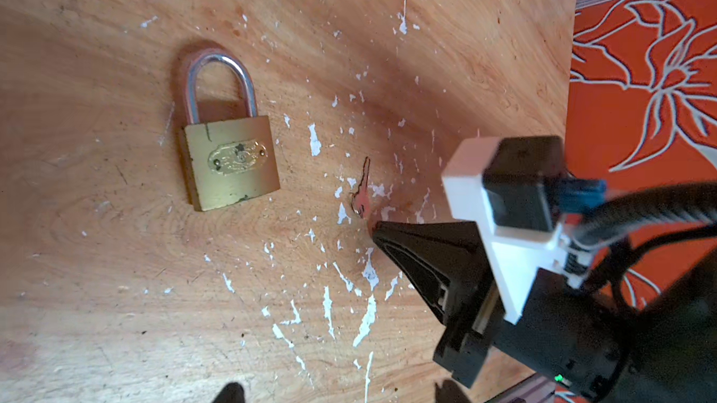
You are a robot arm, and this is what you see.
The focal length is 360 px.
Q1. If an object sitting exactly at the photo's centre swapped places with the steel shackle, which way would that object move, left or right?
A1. left

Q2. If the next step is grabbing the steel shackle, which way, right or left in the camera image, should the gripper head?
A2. left

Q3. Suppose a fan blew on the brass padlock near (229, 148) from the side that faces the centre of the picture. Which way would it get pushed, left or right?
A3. left

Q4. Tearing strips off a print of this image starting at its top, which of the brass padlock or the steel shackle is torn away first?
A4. the steel shackle

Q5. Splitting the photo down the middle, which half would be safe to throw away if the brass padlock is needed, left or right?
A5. right

